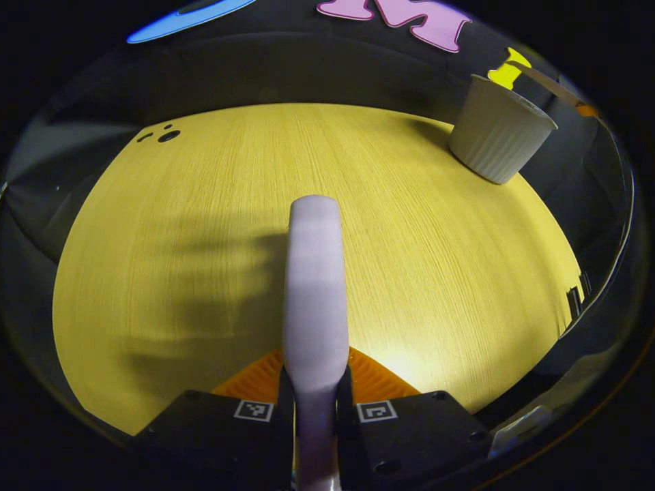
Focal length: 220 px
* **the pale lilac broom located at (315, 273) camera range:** 4.7 in
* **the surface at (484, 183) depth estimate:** 13.6 in
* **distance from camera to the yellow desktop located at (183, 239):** 8.0 in
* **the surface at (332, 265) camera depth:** 4.9 in
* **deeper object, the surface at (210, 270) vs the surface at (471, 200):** the surface at (471, 200)
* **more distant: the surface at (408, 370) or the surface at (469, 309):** the surface at (469, 309)
